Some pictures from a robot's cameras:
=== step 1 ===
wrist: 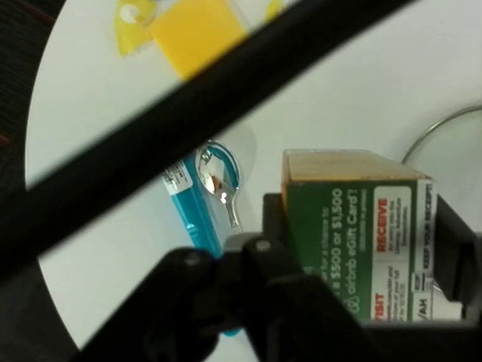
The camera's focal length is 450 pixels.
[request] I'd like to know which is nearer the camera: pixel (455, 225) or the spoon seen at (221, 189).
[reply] pixel (455, 225)
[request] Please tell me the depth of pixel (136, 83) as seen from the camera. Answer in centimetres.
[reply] 38.6
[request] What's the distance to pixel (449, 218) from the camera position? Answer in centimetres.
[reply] 14.2
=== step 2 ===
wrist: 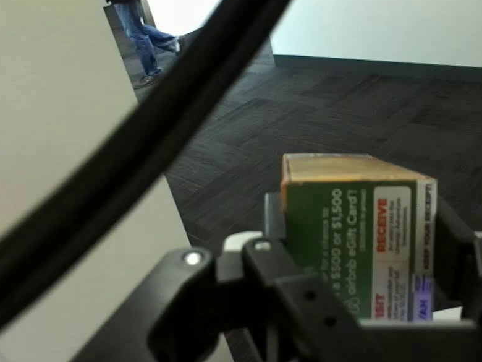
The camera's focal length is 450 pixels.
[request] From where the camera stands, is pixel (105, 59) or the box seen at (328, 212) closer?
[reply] box seen at (328, 212)
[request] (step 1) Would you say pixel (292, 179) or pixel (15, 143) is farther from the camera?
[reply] pixel (15, 143)
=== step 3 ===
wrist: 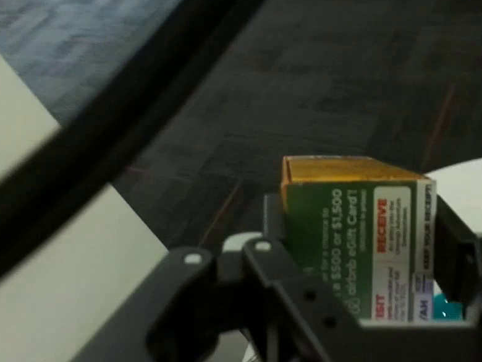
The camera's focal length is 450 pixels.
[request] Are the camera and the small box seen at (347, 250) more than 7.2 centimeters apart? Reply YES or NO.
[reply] YES
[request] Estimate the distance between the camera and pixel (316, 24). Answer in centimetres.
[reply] 223.3
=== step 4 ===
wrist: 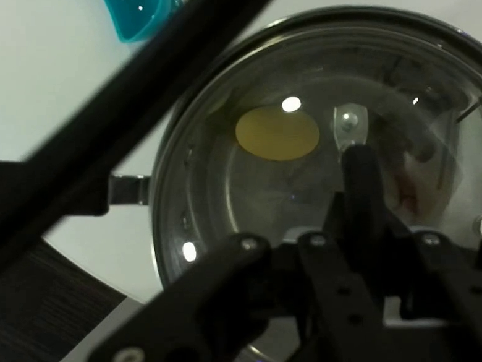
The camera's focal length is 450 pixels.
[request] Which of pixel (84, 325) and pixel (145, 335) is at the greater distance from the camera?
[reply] pixel (84, 325)
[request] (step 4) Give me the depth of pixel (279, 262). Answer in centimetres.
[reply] 12.5
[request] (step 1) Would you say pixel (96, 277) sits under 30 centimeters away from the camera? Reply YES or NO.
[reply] NO
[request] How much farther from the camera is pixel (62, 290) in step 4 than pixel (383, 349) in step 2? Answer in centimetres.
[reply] 105.0
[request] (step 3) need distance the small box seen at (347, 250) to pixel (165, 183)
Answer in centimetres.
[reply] 170.4
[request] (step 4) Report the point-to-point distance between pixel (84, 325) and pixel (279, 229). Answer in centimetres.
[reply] 106.1
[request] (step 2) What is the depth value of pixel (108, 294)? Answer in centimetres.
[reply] 44.2
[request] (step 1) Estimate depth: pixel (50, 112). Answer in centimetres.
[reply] 40.0
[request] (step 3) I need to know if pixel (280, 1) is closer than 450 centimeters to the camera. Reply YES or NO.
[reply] YES
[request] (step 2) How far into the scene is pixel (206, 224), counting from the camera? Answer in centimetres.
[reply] 202.6
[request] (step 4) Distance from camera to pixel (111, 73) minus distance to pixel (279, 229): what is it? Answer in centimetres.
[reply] 9.1
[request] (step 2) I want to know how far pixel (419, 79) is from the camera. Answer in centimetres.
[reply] 290.8
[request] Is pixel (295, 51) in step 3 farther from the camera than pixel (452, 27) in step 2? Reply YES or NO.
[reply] NO
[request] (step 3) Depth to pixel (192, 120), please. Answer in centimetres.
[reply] 203.5
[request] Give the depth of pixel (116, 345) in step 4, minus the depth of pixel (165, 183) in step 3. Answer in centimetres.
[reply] -172.8
